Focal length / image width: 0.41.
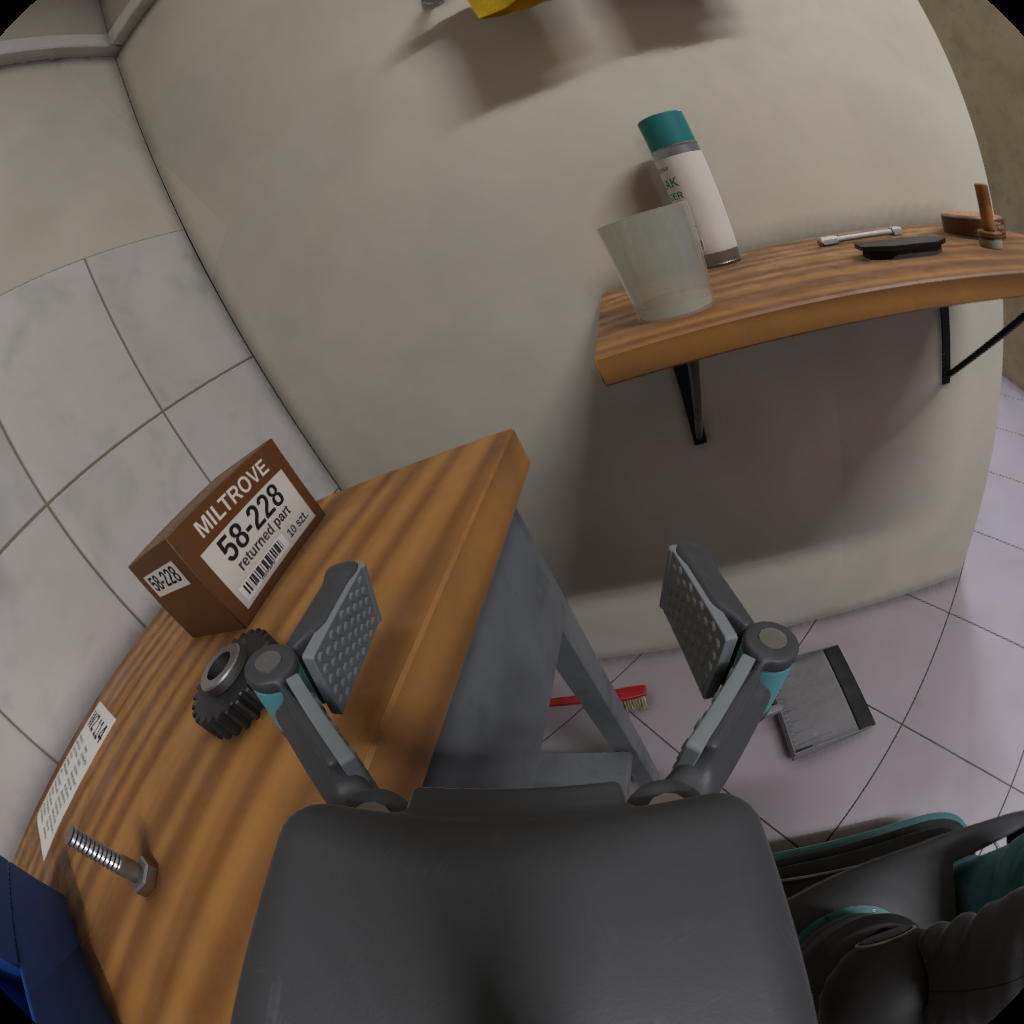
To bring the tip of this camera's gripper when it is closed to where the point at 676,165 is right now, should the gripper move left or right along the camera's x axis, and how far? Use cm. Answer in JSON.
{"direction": "right", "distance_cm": 19.5}

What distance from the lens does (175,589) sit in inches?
10.97

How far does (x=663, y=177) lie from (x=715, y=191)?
6.7cm

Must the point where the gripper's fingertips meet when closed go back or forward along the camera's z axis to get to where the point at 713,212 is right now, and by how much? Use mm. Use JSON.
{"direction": "forward", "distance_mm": 248}

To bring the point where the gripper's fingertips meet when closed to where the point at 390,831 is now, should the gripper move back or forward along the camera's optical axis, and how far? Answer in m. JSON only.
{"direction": "back", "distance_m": 0.091}

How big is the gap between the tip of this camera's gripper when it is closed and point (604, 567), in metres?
0.811

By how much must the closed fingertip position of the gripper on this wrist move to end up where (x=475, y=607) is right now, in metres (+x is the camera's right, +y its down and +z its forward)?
(-0.024, 0.034, 0.113)

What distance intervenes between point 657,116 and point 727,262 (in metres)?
0.207

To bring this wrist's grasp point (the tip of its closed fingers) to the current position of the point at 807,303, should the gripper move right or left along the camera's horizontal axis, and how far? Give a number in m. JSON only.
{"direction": "right", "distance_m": 0.210}

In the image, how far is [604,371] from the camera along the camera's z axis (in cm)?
29.8

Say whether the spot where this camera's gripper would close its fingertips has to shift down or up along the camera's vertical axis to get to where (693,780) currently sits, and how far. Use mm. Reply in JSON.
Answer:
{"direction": "down", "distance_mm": 28}

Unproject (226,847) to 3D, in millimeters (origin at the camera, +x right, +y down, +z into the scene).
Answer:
(-135, 159, 121)

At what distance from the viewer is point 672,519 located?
0.796 meters

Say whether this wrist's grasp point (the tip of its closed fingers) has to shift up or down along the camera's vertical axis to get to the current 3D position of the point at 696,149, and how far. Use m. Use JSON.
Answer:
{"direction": "up", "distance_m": 0.462}

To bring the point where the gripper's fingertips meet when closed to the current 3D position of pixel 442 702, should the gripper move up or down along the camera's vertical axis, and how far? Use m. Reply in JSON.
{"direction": "down", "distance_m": 0.073}

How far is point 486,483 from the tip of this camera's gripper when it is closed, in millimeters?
172

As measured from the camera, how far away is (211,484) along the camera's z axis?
0.360 metres

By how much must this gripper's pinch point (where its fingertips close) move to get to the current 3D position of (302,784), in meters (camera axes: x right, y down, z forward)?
(-0.095, 0.098, 0.009)

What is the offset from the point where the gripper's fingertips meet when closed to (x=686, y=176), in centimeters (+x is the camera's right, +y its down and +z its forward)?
(20.8, -42.6, 22.8)

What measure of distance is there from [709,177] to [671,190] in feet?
0.176
